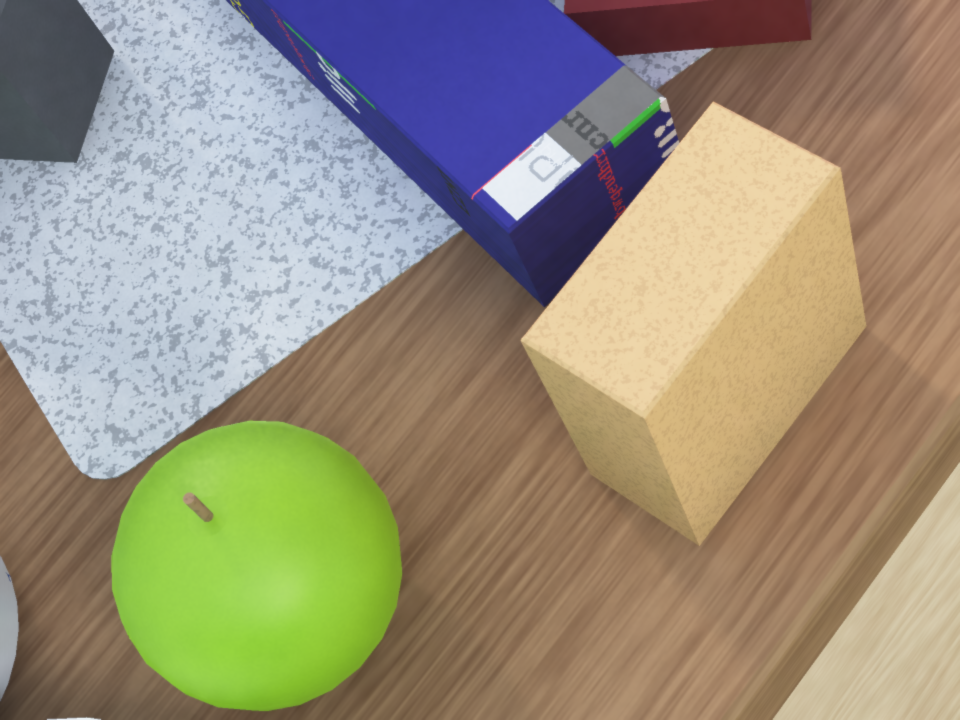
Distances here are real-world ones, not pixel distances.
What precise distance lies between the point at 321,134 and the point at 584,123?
0.09 metres

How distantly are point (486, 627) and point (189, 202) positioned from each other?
0.15 m

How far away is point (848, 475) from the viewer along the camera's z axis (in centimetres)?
41.4

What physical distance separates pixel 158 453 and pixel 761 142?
0.17m

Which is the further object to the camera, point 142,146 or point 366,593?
point 142,146

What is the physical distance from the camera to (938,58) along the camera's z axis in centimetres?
45.5

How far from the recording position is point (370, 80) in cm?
44.8

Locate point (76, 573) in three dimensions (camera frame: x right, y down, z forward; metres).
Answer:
(-0.098, 0.052, 0.453)

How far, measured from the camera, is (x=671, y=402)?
36.1 centimetres

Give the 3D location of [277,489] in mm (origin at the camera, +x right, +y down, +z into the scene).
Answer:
(-42, 27, 385)

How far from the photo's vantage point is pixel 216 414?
46.3 cm

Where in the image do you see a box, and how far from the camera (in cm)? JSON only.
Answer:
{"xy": [703, 320], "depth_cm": 36.0}

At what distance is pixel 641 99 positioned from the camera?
426mm

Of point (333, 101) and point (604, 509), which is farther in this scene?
point (333, 101)

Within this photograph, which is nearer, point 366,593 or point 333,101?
point 366,593

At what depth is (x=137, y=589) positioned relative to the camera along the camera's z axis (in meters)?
0.39

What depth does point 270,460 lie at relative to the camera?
1.280 feet

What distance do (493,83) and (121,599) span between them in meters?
0.15
